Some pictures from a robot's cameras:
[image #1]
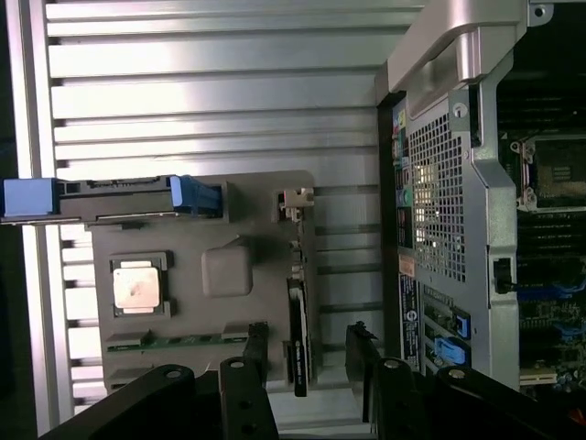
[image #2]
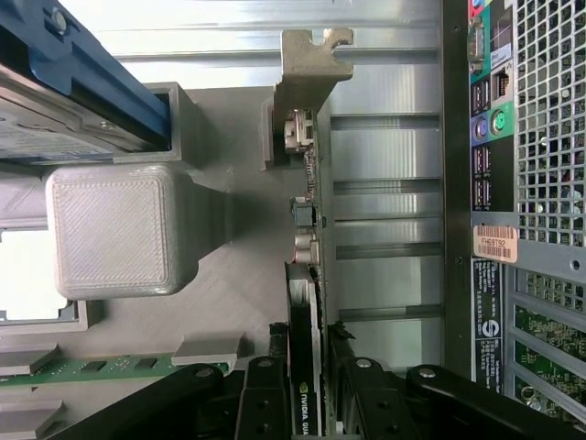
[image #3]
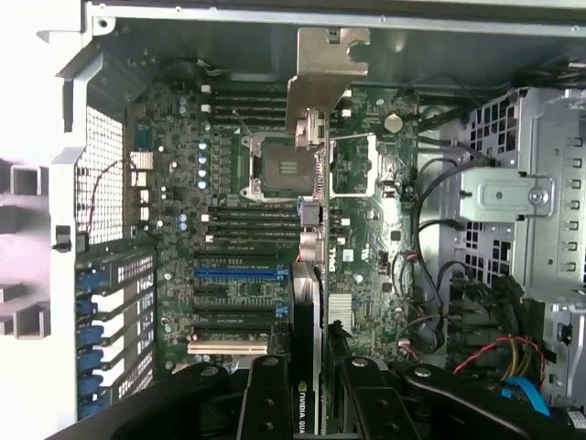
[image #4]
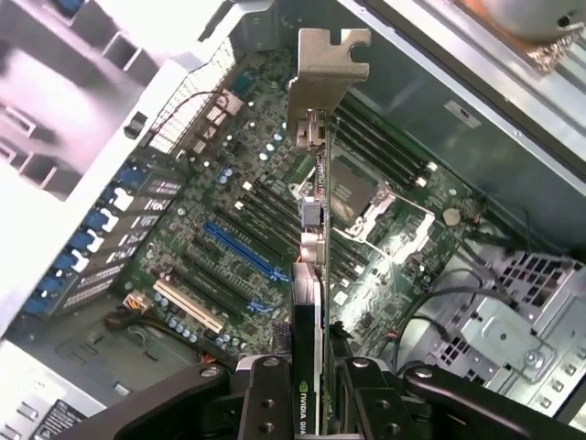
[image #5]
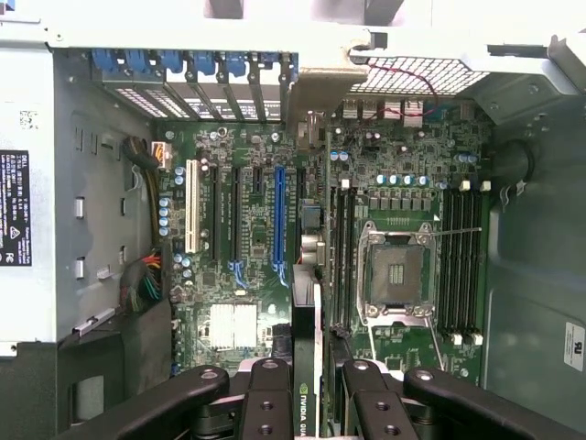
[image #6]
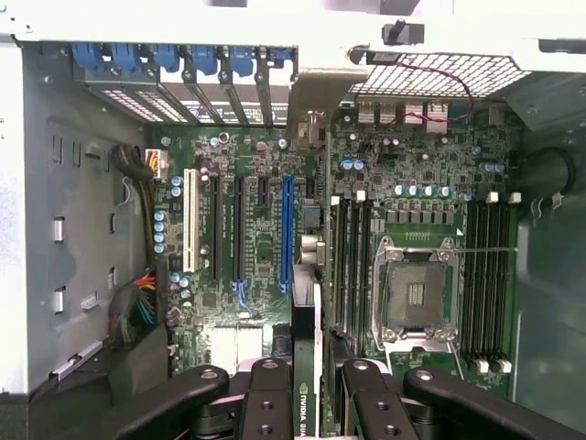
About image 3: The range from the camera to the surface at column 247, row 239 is 39.3 centimetres.
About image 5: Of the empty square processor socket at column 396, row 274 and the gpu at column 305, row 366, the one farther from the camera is the empty square processor socket.
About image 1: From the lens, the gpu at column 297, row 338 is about 28.4 centimetres away.
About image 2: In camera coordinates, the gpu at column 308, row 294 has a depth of 14.2 centimetres.
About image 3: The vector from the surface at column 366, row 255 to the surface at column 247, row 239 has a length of 13.3 centimetres.
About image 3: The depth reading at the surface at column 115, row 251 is 32.6 centimetres.
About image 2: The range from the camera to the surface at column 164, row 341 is 21.7 centimetres.
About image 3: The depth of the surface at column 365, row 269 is 40.2 centimetres.
